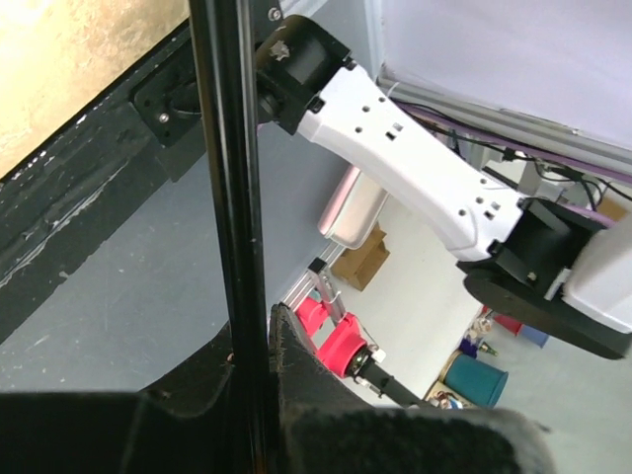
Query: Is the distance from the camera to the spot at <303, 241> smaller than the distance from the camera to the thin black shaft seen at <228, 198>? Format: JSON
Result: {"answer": false}
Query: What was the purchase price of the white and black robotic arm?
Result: The photo cannot show that.
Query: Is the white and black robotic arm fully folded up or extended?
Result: The white and black robotic arm is extended.
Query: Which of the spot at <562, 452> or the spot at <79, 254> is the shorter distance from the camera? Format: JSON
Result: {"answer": "spot at <79, 254>"}
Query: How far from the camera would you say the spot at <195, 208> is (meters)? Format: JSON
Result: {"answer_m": 0.51}
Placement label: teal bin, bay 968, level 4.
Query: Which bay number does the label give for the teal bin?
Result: Bay 968.
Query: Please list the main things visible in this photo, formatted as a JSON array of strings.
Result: ["black vertical pole", "white and black robotic arm", "red and black jointed mechanism", "brown cardboard box", "teal bin", "cables", "wooden surface with a dark edge"]
